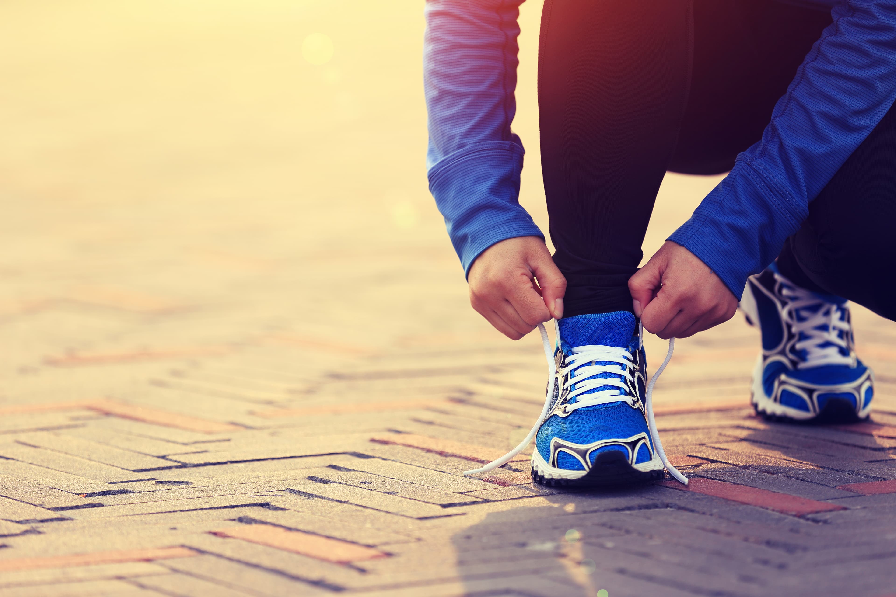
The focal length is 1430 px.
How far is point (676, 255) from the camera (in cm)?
110.7
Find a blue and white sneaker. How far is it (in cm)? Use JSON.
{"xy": [597, 406], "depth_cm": 112.6}
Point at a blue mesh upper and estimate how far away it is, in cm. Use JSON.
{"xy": [595, 414], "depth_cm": 112.3}
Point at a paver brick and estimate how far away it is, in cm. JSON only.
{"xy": [754, 497], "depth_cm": 108.9}
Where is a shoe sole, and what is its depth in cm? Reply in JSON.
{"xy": [601, 473], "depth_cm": 110.0}
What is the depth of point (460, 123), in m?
1.172
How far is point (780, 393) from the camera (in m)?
1.337
